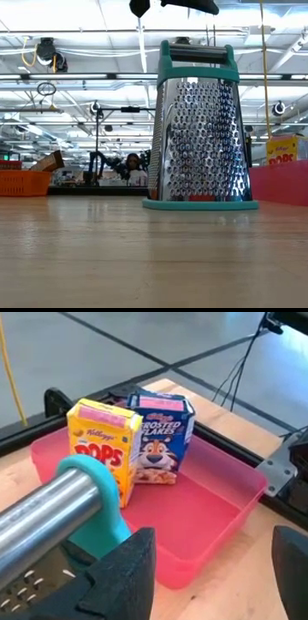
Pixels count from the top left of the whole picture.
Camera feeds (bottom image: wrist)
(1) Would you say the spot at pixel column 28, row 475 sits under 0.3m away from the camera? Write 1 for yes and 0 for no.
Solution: 0
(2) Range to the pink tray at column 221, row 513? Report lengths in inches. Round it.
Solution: 19
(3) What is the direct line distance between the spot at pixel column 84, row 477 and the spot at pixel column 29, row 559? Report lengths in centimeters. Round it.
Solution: 4
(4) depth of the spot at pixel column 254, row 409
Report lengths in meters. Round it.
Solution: 2.43
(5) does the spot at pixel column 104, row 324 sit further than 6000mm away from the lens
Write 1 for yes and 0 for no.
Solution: 0
